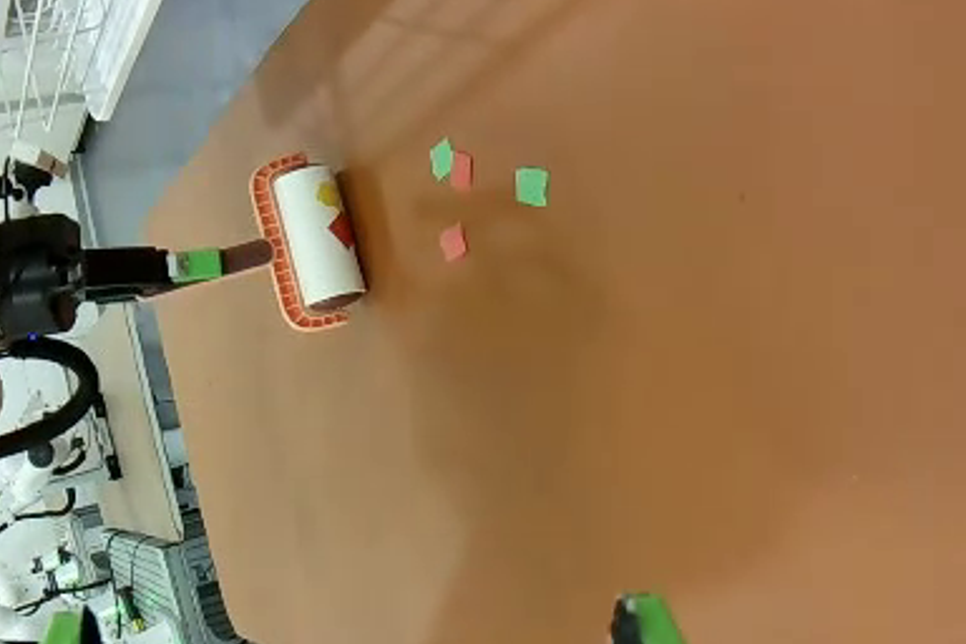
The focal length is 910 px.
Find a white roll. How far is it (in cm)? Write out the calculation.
Position in the image: (315, 225)
Endpoints: (301, 170), (339, 308)
Size in pixels = sqrt((339 - 301)^2 + (308 - 170)^2) = 143 px
Real size ≈ 10.8 cm
Depth = focal length * real size / size in pixels = 910 * 10.8 / 143 = 68.7 cm
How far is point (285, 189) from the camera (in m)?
0.667
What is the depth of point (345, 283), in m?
0.668
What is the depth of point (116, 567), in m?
3.189
